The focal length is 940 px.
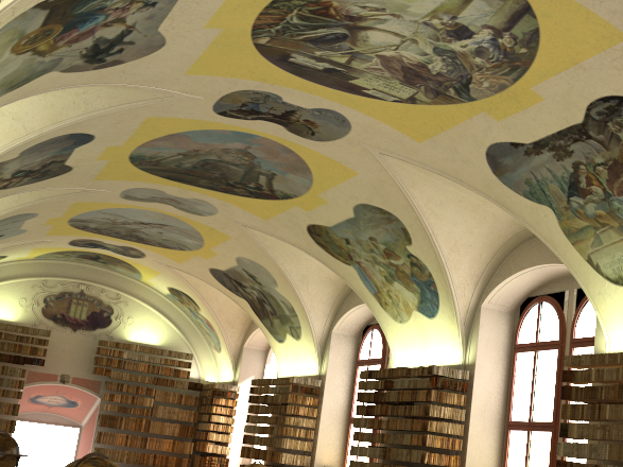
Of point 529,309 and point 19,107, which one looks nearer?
point 19,107

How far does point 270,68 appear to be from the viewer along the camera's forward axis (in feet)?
48.3

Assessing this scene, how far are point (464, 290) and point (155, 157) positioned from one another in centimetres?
710

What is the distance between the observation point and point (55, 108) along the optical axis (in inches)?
629

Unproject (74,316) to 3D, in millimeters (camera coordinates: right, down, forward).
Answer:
(-8393, 2977, 34204)

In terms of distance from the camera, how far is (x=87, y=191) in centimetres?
2316

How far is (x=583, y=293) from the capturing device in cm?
1821

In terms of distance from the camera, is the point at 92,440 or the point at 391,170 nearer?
the point at 391,170

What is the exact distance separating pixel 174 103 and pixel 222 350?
19589mm

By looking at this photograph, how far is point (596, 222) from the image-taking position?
1497 cm

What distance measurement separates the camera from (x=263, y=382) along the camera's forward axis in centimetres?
2859

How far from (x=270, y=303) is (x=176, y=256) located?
357 cm

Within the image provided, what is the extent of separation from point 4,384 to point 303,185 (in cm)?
1669

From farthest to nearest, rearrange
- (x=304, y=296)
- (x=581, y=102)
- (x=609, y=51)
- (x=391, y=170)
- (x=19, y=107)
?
(x=304, y=296) > (x=391, y=170) > (x=19, y=107) > (x=581, y=102) > (x=609, y=51)

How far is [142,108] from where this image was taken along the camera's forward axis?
16.5 meters

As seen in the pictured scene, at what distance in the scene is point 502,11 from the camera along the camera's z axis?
38.9 ft

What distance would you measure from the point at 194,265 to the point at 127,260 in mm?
3651

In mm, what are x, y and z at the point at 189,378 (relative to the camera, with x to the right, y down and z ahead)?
(-4523, 5403, 35400)

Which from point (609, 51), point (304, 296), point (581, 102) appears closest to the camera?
point (609, 51)

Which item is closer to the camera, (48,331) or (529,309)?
(529,309)

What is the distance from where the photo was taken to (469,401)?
19531 millimetres

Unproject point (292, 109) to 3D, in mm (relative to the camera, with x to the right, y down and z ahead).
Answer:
(-323, -2151, 16513)

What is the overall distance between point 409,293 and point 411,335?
1216 mm
